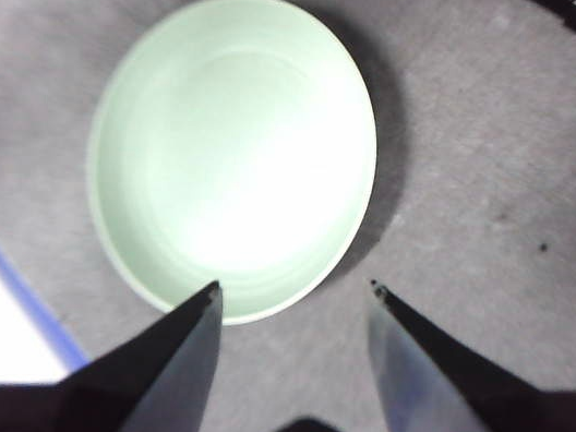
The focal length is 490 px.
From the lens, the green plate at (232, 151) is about 32 cm away.
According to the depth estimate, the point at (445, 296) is 27 cm from the camera.
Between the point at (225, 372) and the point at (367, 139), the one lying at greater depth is the point at (225, 372).
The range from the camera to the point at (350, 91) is 27 cm.
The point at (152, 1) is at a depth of 36 cm.
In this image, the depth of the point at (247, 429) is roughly 32 cm.
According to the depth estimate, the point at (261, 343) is 31 cm from the camera.
